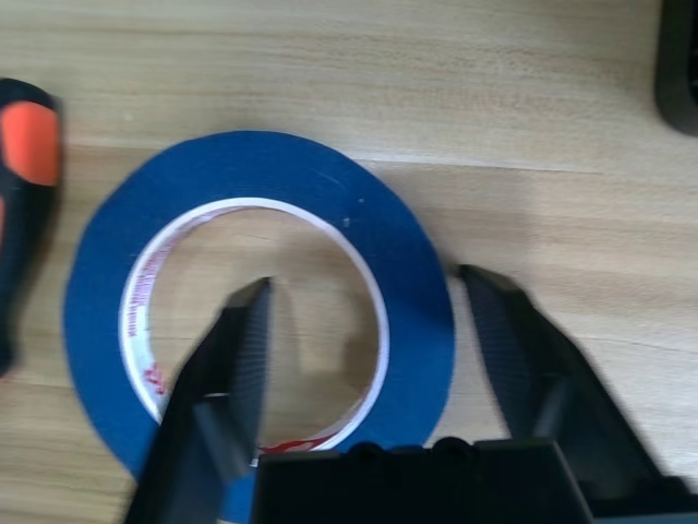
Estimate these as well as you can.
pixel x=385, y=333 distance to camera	13.7 centimetres
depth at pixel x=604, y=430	7.2 centimetres
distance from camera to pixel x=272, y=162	13.5 centimetres
